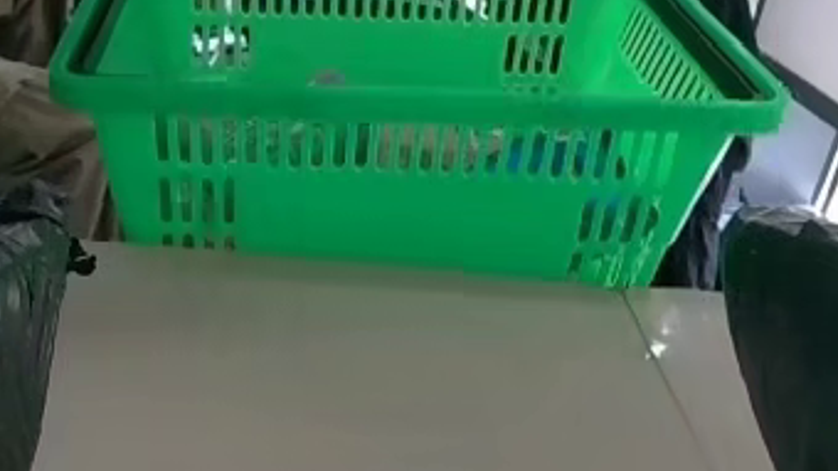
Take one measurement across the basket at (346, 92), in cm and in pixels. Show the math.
True size ≈ 40.7 cm
Edges: (53, 65), (769, 132)
Size in pixels = √((769 − 53)² + (132 − 65)²) = 719 px
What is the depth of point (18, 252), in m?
0.086
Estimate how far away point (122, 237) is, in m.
0.609
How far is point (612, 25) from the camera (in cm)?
76.9
